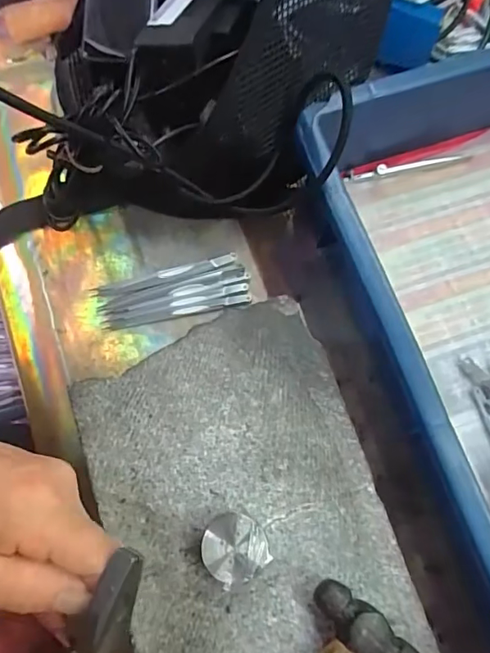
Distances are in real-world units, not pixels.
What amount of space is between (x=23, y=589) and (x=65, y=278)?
23.0 centimetres

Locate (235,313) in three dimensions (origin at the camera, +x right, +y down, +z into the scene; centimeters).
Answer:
(-0.6, -0.7, 29.9)

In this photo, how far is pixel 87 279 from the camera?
1.175 ft

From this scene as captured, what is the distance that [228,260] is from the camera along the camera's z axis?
36.4cm

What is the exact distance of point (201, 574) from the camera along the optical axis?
249 millimetres

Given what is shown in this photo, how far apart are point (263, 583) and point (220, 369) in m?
0.120

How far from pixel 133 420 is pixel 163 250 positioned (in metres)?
0.144

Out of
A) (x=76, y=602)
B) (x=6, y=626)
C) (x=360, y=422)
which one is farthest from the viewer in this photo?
(x=360, y=422)

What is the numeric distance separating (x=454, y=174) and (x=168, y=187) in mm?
221

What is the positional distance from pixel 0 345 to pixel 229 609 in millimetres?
464

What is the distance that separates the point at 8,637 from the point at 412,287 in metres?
0.334

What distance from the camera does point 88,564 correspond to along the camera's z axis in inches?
7.40

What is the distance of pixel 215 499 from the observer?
0.860 feet

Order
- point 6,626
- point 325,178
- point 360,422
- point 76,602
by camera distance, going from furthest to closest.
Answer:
point 360,422, point 325,178, point 6,626, point 76,602

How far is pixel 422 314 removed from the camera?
1.193 feet

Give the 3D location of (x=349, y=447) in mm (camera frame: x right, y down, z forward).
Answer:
(59, 69, 276)

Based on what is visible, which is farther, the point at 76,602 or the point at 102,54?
the point at 102,54

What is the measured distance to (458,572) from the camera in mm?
300

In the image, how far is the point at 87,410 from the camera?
273mm

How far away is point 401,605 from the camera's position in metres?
0.251

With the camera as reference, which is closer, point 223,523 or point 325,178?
point 223,523

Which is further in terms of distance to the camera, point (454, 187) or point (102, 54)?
point (454, 187)

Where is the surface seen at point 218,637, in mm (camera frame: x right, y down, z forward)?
(-14, 162, 239)
